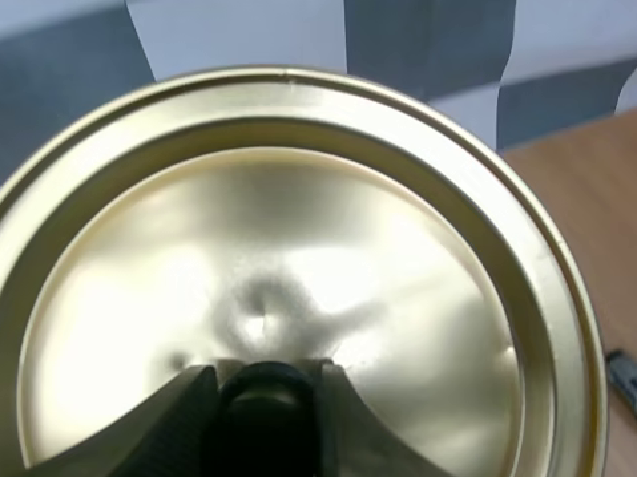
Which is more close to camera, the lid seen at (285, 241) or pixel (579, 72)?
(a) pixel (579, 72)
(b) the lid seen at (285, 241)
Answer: (b) the lid seen at (285, 241)
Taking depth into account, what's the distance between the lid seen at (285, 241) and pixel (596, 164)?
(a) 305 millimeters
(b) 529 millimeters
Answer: (b) 529 millimeters
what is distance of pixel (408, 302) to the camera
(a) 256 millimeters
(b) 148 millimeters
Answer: (b) 148 millimeters
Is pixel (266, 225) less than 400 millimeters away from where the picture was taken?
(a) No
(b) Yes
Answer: (b) Yes
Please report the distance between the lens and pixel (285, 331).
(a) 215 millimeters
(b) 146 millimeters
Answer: (b) 146 millimeters
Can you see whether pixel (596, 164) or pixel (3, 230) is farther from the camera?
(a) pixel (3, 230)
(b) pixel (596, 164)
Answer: (b) pixel (596, 164)
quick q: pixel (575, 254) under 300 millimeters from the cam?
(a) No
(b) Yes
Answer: (a) No
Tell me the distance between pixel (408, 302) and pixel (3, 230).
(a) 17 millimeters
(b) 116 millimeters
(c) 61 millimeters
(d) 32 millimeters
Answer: (b) 116 millimeters
